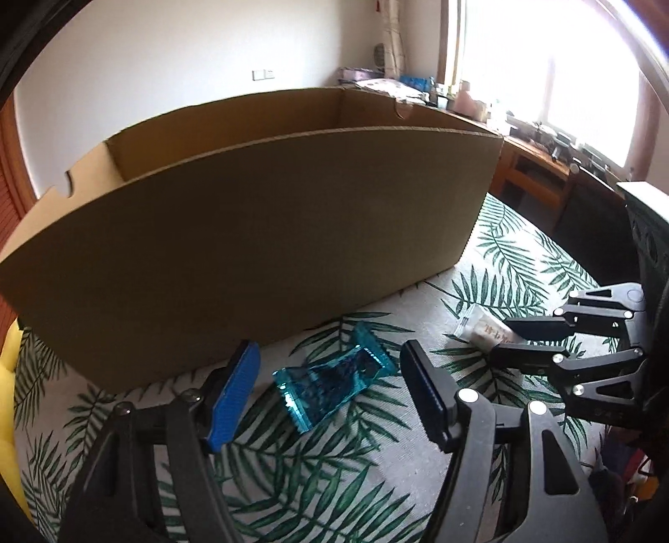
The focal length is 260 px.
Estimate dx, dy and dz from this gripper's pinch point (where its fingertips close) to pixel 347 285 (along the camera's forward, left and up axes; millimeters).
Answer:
(19, -9, 30)

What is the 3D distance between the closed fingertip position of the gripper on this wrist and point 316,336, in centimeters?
3.5

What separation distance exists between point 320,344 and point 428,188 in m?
0.113

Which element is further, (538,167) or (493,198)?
(538,167)

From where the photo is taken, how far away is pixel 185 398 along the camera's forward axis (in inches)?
2.74

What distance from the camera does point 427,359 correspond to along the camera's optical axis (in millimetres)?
94

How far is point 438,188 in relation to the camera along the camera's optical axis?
12.7cm

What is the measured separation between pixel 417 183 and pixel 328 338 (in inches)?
4.23

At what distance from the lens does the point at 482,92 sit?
42.70 inches

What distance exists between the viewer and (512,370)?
0.466 feet

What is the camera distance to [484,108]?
107.8 centimetres

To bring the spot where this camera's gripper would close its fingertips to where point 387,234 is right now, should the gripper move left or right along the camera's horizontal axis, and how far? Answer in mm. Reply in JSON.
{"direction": "right", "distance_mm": 30}

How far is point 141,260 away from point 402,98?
66.66 inches

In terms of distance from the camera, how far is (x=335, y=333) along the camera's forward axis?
166 millimetres

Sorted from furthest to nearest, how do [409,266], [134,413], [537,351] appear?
[409,266], [537,351], [134,413]

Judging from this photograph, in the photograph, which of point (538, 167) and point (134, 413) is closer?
point (134, 413)

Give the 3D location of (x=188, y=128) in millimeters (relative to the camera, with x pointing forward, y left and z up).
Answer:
(216, 160, 165)

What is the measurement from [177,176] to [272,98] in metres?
0.250

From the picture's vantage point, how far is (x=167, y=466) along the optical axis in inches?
3.65

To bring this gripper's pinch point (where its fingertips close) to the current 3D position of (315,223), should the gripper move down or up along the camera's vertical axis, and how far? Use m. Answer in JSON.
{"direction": "up", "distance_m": 0.057}

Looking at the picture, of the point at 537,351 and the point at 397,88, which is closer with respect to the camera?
the point at 537,351

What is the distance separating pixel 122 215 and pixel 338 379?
0.407 feet

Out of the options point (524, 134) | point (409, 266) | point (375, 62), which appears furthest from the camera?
point (375, 62)

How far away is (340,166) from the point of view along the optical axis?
9.0 centimetres

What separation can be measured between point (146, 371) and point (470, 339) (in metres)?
0.206

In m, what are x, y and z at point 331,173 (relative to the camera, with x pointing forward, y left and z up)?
(0.091, 0.001, 0.039)

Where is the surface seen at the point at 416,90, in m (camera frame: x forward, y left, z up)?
(1.368, -0.584, 1.305)
